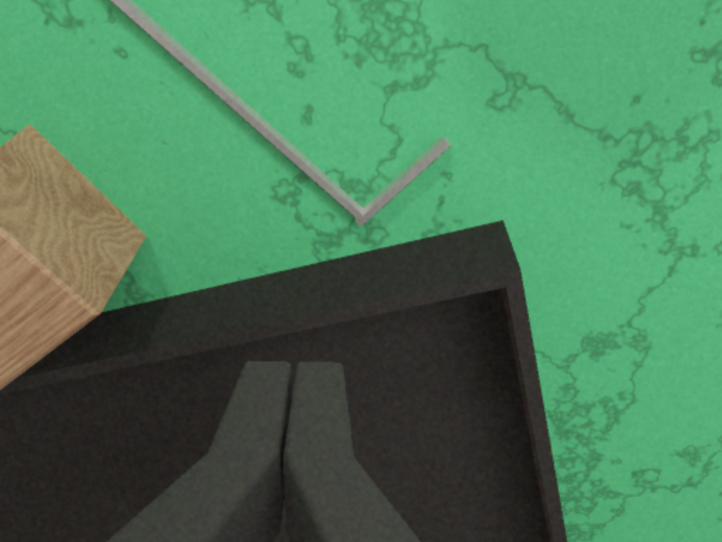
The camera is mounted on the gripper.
From the viewpoint of this photo, the block near column 10, row 261 is 13.6cm away.
Straight-line distance, the block near column 10, row 261 to the hex key near column 260, row 122: 6.0cm.
The camera depth at the hex key near column 260, row 122 is 15.6cm.
Compared with the surface at column 145, row 194, the surface at column 653, row 497 is farther from the lens by 5.1cm.
Looking at the surface at column 711, row 274 and the surface at column 334, row 83, the camera sits closer to the surface at column 334, row 83.
